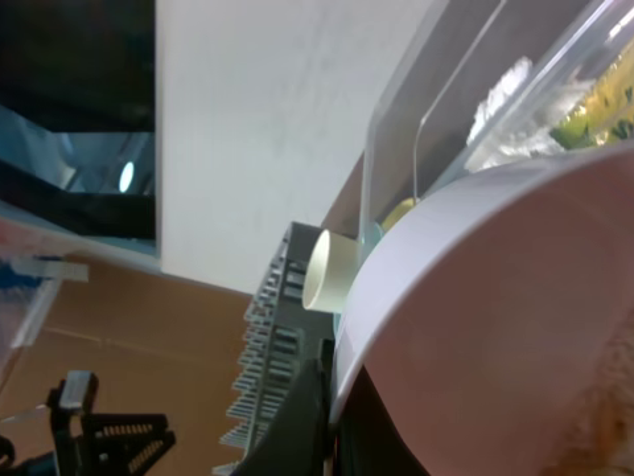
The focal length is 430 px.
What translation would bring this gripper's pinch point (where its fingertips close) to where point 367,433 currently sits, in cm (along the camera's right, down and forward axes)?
(0.6, -0.5, -3.0)

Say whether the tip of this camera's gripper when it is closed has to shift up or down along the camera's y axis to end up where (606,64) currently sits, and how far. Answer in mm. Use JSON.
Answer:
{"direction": "up", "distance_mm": 120}

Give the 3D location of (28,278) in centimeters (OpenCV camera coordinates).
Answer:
(-75.9, 10.6, 113.9)

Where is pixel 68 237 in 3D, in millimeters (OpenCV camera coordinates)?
(-702, -2, 1221)

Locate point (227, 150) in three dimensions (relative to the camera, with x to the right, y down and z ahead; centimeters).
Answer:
(-16.5, -16.3, 79.9)

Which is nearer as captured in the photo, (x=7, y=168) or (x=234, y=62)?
(x=234, y=62)

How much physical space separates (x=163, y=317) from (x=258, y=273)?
293 millimetres

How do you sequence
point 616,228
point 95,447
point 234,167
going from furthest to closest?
point 234,167, point 95,447, point 616,228

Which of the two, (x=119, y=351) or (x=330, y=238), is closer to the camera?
(x=330, y=238)

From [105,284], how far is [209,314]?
293 millimetres

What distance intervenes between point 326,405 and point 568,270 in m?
0.087

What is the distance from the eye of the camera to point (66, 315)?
1.122 metres

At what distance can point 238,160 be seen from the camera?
819mm

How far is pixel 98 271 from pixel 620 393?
1277mm

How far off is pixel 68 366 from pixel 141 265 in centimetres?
31.9

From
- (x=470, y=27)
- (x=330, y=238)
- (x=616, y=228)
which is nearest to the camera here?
(x=616, y=228)

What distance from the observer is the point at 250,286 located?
124.8cm

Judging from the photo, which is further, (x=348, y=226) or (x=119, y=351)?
(x=119, y=351)

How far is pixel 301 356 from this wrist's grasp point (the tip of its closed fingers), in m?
0.455

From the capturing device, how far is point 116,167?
1.014m

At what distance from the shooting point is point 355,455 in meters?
0.061

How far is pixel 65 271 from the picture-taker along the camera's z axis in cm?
117.3

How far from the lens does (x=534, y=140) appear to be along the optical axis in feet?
0.749

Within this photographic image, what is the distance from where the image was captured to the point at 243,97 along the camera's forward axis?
0.695 m

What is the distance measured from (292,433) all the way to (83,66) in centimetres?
92.8

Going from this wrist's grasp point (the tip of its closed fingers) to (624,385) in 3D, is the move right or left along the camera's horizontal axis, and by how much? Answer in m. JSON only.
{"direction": "right", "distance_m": 0.095}

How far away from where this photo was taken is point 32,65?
2.754ft
